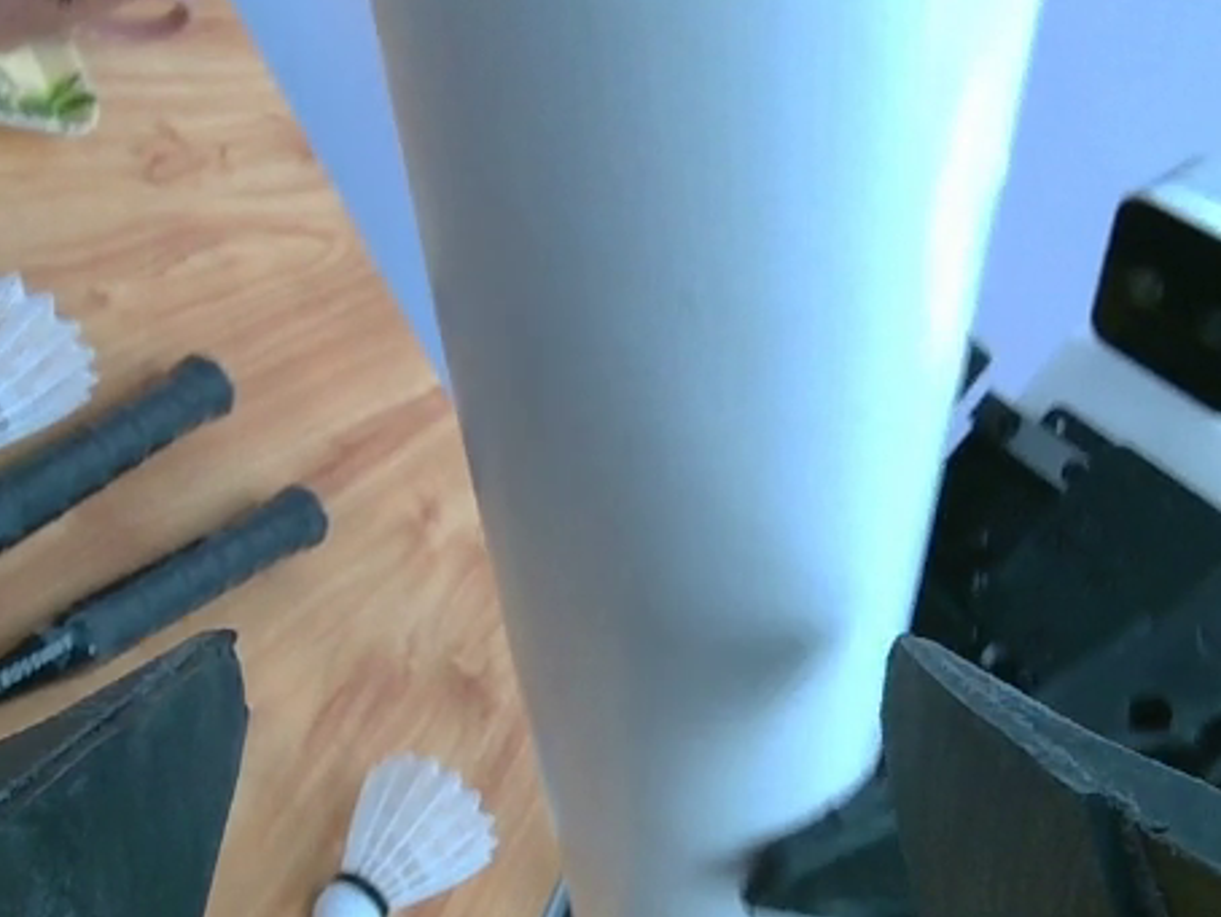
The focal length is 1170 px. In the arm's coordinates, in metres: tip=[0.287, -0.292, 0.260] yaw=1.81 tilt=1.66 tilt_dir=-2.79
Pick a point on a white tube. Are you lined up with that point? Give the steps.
White tube: at (711, 44)
Where the gripper would land if it went straight down: (558, 655)
Gap right in the picture ~ -0.055 m (as if seen from straight overhead; perspective puts the point's pixel right of the landing spot)
Gap up in the picture ~ 0.004 m
Picture right, in the arm's axes = (cos(yaw), sin(yaw)) = (cos(1.81), sin(1.81)) = (-0.237, 0.972)
Picture up, in the arm's axes = (-sin(yaw), cos(yaw)) = (-0.972, -0.237)
Move = gap right * picture right + gap up * picture up = -0.055 * (-0.237, 0.972) + 0.004 * (-0.972, -0.237) = (0.009, -0.054) m
New position = tip + move = (0.287, -0.292) + (0.009, -0.054) = (0.296, -0.346) m
Distance to move = sqrt(0.009**2 + (-0.054)**2) = 0.055 m
Lined up (within 0.02 m)? 0.055 >= 0.02, so no
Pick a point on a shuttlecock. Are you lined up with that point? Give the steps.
Shuttlecock: at (418, 851)
Where the gripper would land if it went straight down: (558, 655)
Gap right in the picture ~ 0.216 m (as if seen from straight overhead; perspective puts the point's pixel left of the landing spot)
Gap up in the picture ~ 0.155 m (as if seen from straight overhead; perspective puts the point's pixel below the landing spot)
Picture right, in the arm's axes = (cos(yaw), sin(yaw)) = (cos(1.81), sin(1.81)) = (-0.237, 0.972)
Picture up, in the arm's axes = (-sin(yaw), cos(yaw)) = (-0.972, -0.237)
Move = gap right * picture right + gap up * picture up = 0.216 * (-0.237, 0.972) + 0.155 * (-0.972, -0.237) = (-0.202, 0.173) m
New position = tip + move = (0.287, -0.292) + (-0.202, 0.173) = (0.085, -0.119) m
Distance to move = sqrt((-0.202)**2 + 0.173**2) = 0.266 m
Lined up (within 0.02 m)? 0.266 >= 0.02, so no
